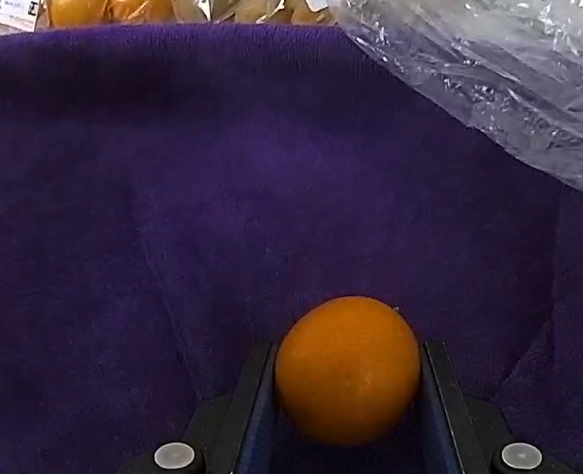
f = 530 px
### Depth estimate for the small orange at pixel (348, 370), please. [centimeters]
10.0cm

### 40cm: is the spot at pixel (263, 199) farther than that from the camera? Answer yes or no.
No

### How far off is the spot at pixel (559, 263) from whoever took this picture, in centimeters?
12.6cm

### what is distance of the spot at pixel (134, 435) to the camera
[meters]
0.131m

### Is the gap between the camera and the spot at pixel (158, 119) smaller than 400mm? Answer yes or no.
Yes

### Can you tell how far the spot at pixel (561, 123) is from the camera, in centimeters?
12.7cm

